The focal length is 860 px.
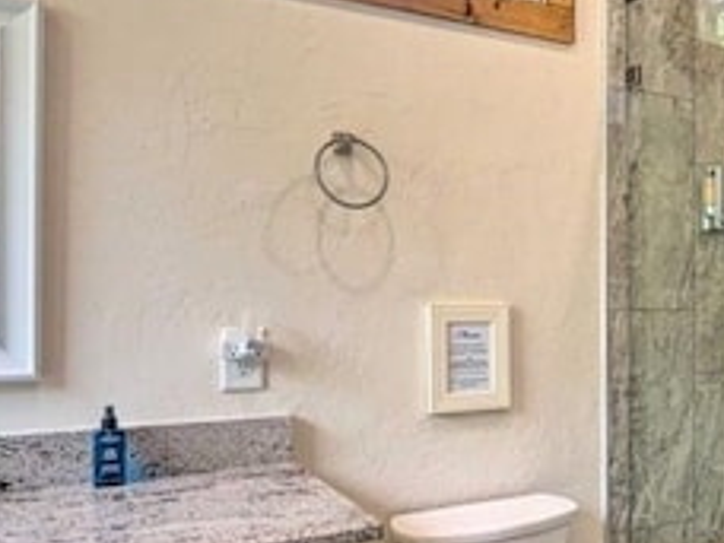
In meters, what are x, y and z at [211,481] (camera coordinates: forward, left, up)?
(1.73, 0.26, -0.39)

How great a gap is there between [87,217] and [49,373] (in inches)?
11.4

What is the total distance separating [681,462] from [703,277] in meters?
0.51

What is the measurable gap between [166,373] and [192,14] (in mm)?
704

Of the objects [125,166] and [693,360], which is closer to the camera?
[125,166]

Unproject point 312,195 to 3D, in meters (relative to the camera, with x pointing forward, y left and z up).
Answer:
(1.90, 0.08, 0.16)

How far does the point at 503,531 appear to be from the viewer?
1.80 meters

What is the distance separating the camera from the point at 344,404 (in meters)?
1.91

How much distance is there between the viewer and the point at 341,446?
1906 mm

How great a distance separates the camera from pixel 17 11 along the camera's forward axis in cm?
173

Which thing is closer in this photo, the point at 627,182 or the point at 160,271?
the point at 160,271

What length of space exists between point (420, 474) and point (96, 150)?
36.5 inches

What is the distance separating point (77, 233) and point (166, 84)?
329 millimetres

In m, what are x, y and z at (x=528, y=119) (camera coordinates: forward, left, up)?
(2.08, -0.42, 0.37)

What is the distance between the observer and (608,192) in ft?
7.04

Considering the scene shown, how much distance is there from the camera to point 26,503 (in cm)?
163

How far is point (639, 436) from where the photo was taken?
2.16 m

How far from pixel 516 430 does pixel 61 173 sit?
109cm

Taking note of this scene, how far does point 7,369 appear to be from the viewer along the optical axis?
171cm

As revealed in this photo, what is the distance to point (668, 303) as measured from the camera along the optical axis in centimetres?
218

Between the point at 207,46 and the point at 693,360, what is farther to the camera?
the point at 693,360
